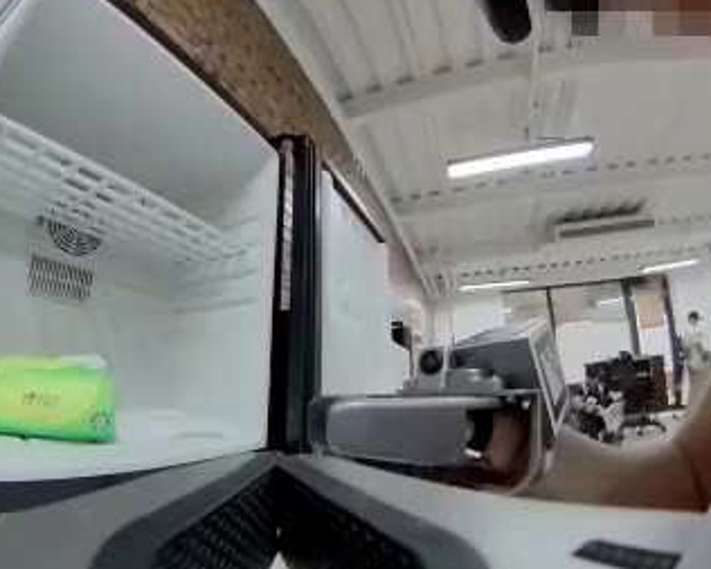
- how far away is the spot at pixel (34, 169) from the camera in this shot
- Approximately 21.2 cm
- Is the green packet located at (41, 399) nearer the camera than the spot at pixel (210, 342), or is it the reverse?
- The green packet located at (41, 399)
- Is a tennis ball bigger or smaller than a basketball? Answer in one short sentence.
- A tennis ball is smaller than a basketball.
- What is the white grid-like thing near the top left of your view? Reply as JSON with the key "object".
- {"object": "wire shelf"}
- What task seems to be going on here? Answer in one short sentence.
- Something seems to be getting put into or taken out of an open fridge.
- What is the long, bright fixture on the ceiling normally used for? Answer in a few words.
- Lighting the room
